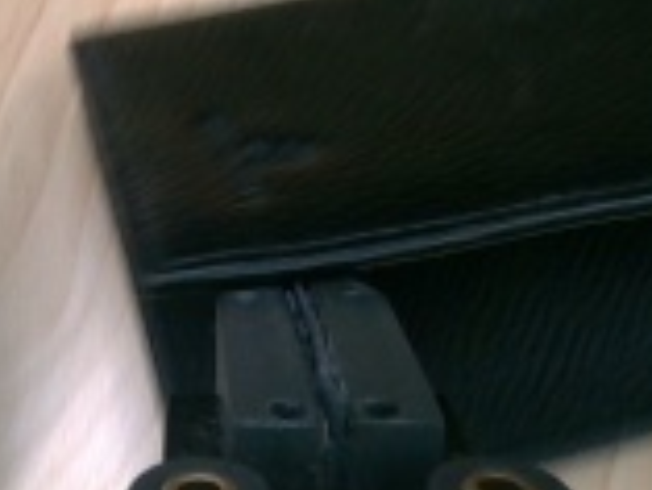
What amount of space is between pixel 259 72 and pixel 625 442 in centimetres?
8.8

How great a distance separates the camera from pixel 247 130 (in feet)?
0.43

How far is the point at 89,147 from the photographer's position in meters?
0.17

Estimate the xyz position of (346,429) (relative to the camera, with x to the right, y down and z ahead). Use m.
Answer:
(0.002, 0.016, 0.078)

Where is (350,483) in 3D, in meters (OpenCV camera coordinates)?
(0.002, 0.020, 0.076)

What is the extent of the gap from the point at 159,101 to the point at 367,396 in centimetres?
7.9

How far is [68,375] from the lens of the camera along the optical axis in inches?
6.06

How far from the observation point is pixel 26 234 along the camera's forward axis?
0.539 feet

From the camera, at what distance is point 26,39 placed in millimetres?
182

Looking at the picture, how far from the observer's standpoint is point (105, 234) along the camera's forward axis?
16.6 centimetres

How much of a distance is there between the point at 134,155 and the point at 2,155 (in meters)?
0.06

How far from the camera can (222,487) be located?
70 mm

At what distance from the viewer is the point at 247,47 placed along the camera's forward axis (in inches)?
6.38

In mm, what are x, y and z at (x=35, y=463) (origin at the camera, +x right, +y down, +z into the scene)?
(-50, 37, 147)

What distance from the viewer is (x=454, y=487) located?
7.1 cm
